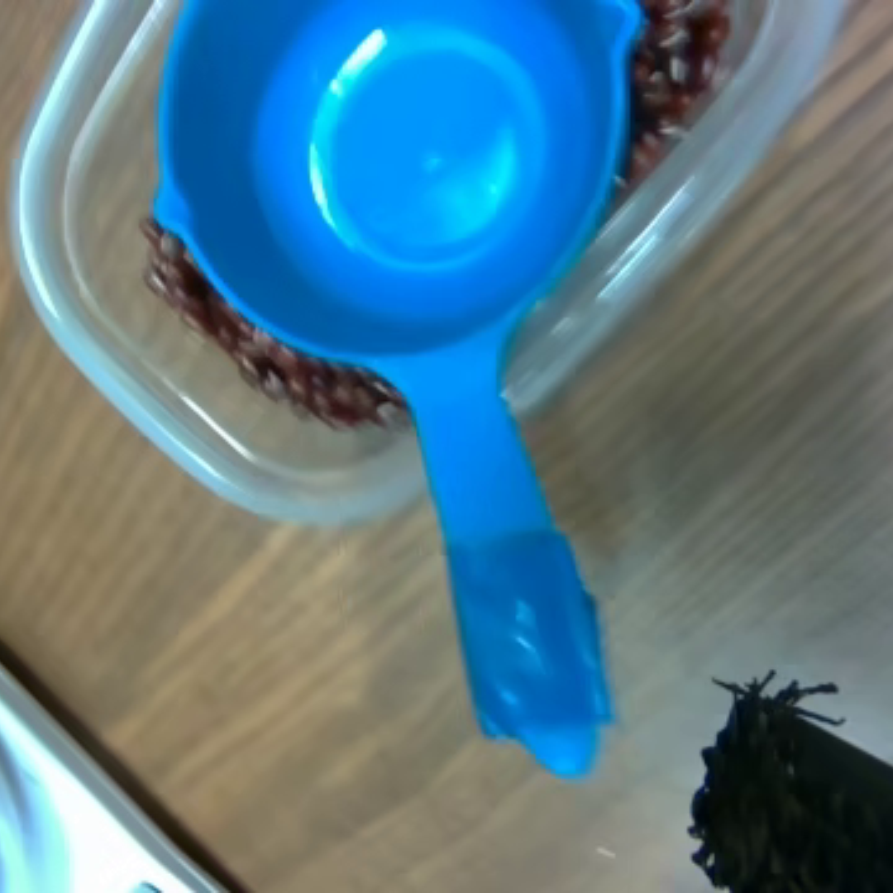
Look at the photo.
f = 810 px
end effector to the blue scoop @ (x=395, y=132) axial (centimeters):
12.8
sideways move to the blue scoop @ (x=395, y=132) (centimeters):
right by 1.4
